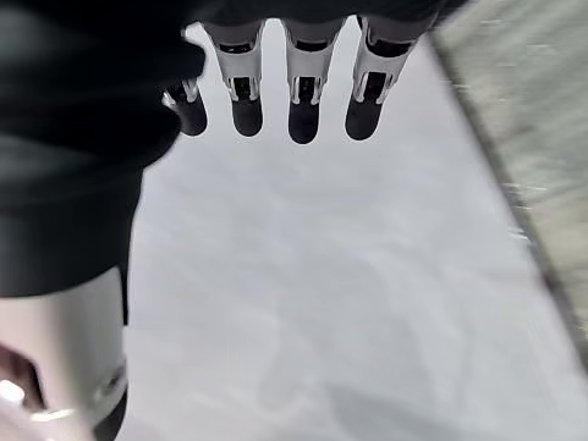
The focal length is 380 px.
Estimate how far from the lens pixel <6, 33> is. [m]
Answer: about 0.038 m
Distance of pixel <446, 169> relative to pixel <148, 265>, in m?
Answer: about 0.441 m
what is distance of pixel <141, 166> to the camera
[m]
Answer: about 0.058 m
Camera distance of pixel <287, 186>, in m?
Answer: about 0.327 m
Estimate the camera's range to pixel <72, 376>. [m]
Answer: about 0.068 m
